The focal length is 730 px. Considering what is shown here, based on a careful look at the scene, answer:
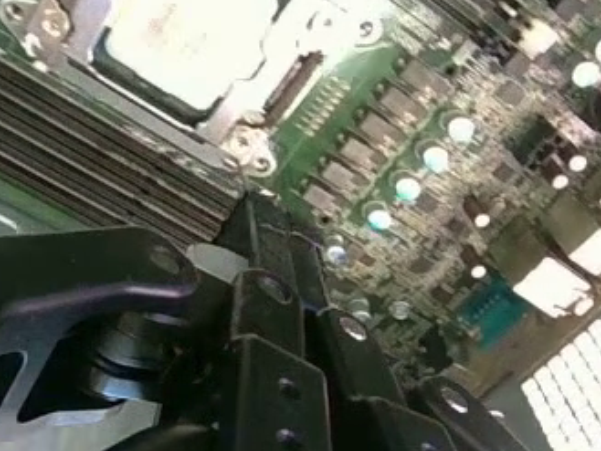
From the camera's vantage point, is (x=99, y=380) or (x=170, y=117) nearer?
(x=99, y=380)

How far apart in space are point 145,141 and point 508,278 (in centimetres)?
13.4

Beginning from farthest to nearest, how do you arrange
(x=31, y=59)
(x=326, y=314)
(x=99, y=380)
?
(x=31, y=59) > (x=326, y=314) > (x=99, y=380)

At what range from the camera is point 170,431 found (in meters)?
0.082

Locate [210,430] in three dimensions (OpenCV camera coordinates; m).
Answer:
(-0.011, 0.025, 0.085)

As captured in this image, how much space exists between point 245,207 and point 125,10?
9.4cm

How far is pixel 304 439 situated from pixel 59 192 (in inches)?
7.48

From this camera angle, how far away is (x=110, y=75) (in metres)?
0.227

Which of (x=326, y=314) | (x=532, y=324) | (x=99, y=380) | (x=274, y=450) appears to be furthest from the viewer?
(x=532, y=324)

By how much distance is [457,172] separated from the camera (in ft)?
0.863

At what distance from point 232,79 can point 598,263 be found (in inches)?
5.35

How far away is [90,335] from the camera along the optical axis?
0.102 metres

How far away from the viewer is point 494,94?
0.818 ft

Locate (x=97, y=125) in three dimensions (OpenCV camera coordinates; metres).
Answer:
(-0.067, -0.033, 0.237)

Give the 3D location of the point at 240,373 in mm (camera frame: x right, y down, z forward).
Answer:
(-8, 18, 89)

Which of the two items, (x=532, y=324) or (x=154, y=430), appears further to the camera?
(x=532, y=324)

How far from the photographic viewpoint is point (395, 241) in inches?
10.83

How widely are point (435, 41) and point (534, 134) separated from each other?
0.162ft

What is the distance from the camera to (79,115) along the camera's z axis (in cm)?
23.4

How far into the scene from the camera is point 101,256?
0.100 meters

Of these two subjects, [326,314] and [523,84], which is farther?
[523,84]

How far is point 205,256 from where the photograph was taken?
0.426ft

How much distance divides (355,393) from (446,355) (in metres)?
0.184
